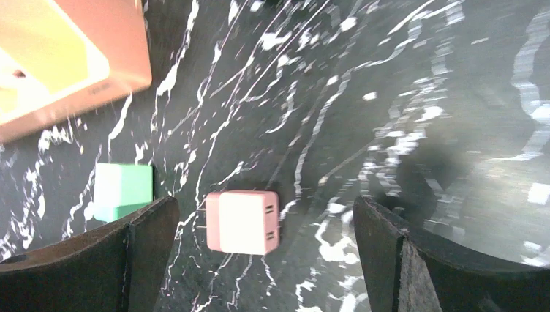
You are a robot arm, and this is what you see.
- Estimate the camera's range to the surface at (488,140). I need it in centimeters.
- 16.9cm
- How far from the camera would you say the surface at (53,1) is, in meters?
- 0.215m
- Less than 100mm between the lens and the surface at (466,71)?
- no
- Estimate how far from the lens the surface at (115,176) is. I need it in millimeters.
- 251mm
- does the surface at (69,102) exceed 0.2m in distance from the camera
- yes
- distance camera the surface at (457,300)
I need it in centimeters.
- 6.3cm
